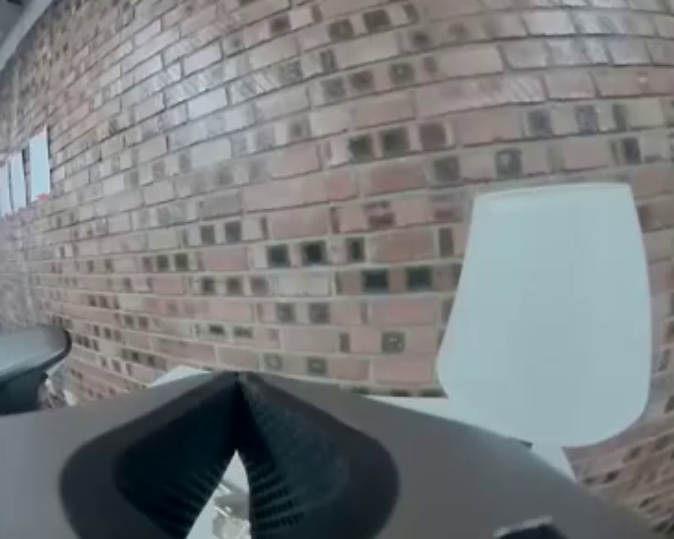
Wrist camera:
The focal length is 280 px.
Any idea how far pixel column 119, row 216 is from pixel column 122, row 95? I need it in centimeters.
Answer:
roughly 36.1 centimeters
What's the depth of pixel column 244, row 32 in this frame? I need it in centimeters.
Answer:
45.0 centimeters or so.
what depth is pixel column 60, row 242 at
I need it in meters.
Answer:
Somewhere near 0.675 meters.
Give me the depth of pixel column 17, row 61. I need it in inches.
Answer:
21.4 inches, roughly.
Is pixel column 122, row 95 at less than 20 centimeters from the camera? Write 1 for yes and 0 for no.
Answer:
0
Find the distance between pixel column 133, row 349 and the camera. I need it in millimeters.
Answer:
Close to 688 millimeters.
